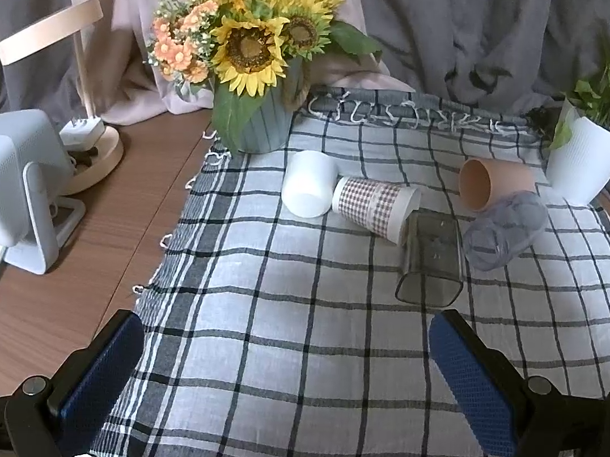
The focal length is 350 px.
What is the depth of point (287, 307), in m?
0.35
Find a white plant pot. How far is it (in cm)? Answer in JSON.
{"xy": [578, 170], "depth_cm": 40.2}
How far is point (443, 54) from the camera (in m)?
0.50
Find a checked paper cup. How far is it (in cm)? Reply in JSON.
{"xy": [380, 208], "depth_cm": 37.5}
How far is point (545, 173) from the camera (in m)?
0.49
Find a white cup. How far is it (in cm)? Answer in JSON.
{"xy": [310, 178], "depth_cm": 40.8}
